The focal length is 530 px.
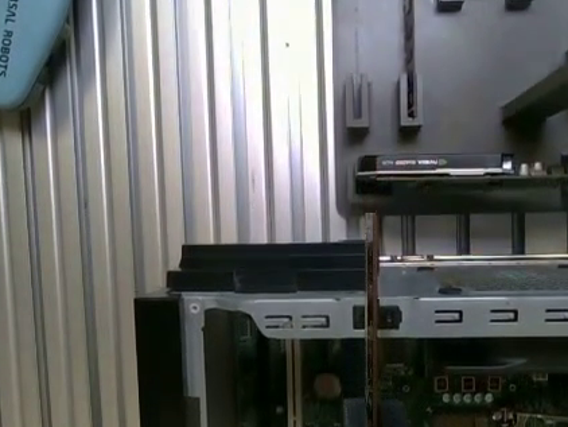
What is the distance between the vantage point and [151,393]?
224 millimetres

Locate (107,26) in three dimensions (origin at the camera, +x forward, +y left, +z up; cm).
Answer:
(40.3, 12.6, 13.4)

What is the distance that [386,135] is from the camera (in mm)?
372

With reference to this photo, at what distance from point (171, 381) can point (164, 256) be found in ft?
0.598

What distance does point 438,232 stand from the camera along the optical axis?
1.224 feet

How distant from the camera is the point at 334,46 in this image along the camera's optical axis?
37.8 cm

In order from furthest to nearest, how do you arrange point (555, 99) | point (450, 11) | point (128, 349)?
point (128, 349) > point (450, 11) > point (555, 99)

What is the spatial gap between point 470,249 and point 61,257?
30.1cm

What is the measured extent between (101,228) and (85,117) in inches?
3.18

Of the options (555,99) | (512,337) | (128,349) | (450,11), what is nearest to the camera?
(512,337)

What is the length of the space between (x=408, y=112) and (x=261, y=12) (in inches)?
5.03

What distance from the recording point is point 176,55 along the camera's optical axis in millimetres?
396

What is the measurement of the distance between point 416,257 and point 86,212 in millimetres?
243

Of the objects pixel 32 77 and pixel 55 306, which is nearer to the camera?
pixel 32 77

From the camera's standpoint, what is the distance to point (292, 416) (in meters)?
0.363

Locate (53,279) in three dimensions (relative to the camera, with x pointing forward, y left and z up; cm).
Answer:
(40.9, 17.1, -5.0)

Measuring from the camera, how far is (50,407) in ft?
1.345

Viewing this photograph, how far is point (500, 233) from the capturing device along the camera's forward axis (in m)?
0.367

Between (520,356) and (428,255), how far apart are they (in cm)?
15.9

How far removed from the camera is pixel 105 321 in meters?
0.403

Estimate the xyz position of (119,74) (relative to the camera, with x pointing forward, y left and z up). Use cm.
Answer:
(40.1, 11.7, 9.9)

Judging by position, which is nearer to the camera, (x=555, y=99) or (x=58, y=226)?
(x=555, y=99)
